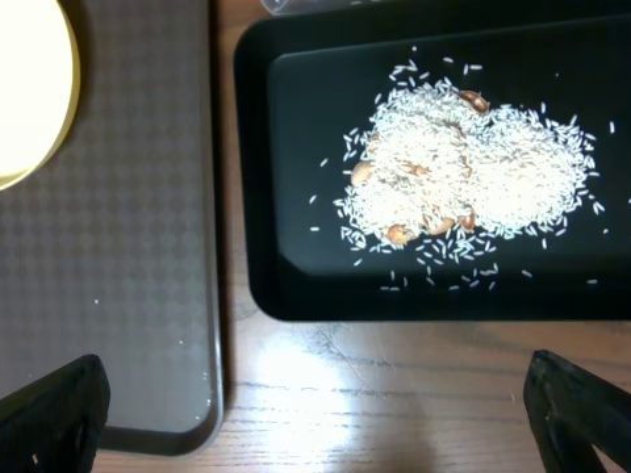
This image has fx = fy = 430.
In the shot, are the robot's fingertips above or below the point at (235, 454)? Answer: Above.
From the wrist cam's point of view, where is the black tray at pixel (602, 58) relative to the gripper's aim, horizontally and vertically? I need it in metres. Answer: Right 0.18 m, up 0.06 m.
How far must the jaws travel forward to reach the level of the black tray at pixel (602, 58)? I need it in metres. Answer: 0.21 m.
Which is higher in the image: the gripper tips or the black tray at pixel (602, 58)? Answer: The black tray at pixel (602, 58).
